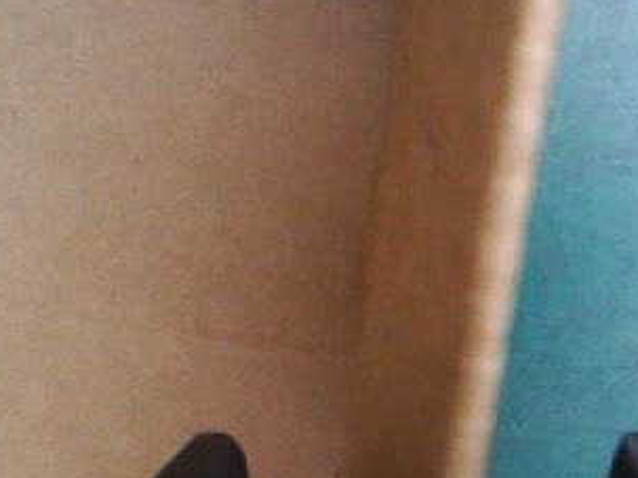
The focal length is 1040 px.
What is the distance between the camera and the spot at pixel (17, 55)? Close to 17.5 cm.
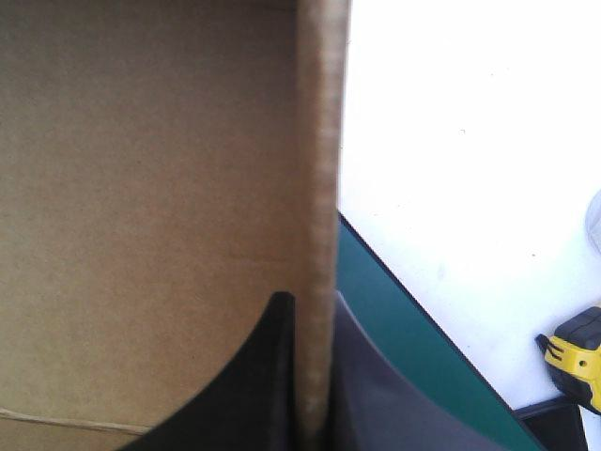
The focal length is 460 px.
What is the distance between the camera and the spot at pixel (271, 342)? Close to 9.2 cm.
